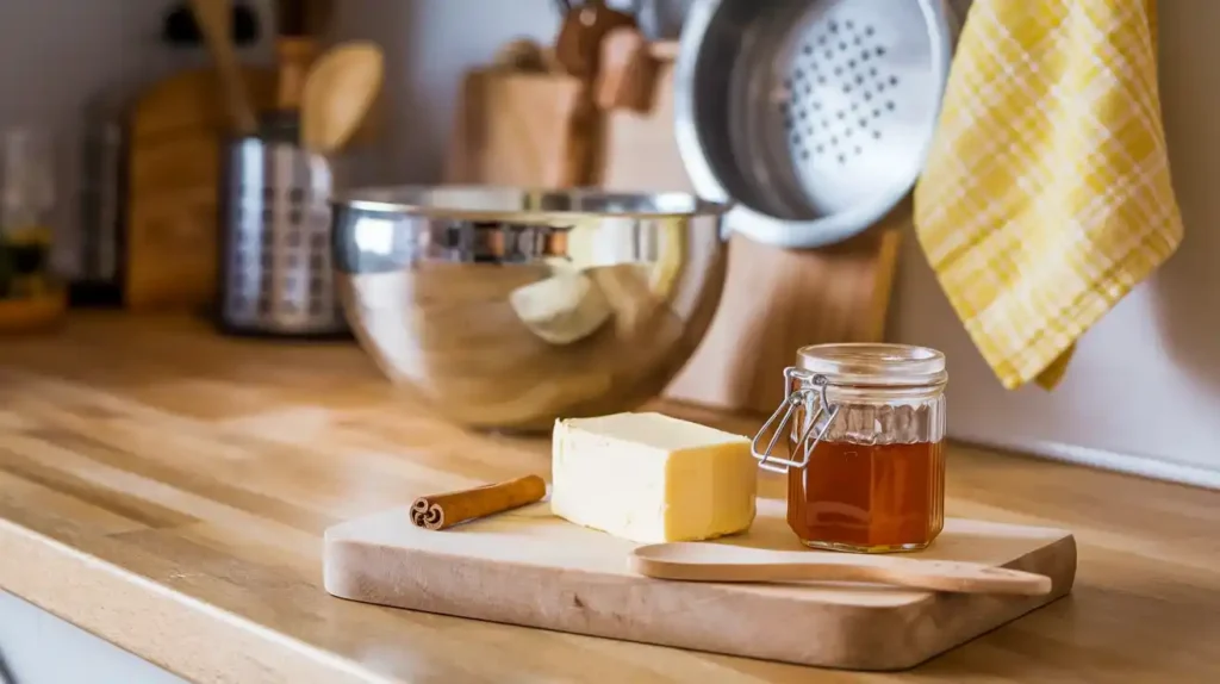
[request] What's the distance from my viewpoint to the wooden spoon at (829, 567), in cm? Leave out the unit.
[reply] 100.7
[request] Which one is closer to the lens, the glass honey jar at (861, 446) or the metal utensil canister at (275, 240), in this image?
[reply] glass honey jar
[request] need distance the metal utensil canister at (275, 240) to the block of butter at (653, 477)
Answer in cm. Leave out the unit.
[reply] 75.0
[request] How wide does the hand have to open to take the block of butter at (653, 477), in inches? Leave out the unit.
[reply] 2.5
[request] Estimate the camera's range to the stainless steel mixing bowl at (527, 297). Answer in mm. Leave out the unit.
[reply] 1333
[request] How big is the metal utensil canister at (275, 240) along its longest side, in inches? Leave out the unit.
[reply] 6.5
